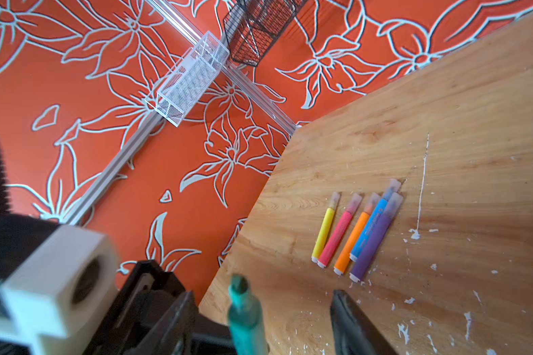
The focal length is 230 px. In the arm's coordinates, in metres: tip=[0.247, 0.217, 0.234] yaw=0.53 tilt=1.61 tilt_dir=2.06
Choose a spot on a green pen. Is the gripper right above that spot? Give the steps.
Green pen: pixel (248, 327)
Where the gripper would land: below the image
Offset right in the image: about -0.004 m
Offset up in the image: about -0.009 m (as if seen from straight overhead; perspective puts the point's pixel above the landing spot)
Image right, in the arm's axes = (cos(yaw), sin(yaw)) = (cos(0.53), sin(0.53)) = (0.863, 0.506)
Image up, in the arm's axes = (-sin(yaw), cos(yaw)) = (-0.506, 0.863)
Move = offset right * image right + offset up * image up = -0.004 * (0.863, 0.506) + (-0.009) * (-0.506, 0.863) = (0.001, -0.010) m
Goal = tip + move = (0.247, 0.217) + (0.001, -0.010) = (0.248, 0.207) m
Distance to move = sqrt(0.001^2 + (-0.010)^2) = 0.010 m
Lined up (within 0.02 m)? 0.010 < 0.02, so yes
